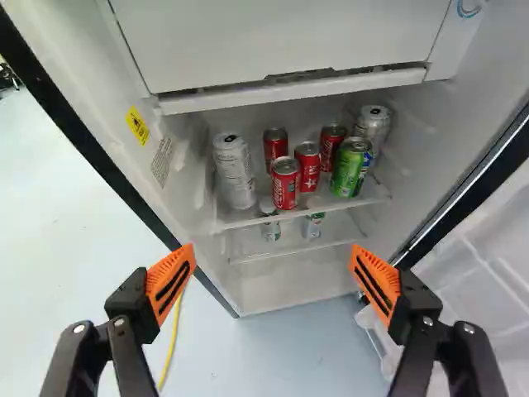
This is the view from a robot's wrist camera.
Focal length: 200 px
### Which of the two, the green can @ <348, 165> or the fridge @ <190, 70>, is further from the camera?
the green can

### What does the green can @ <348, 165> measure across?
5.2 cm

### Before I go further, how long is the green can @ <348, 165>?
12.5 cm

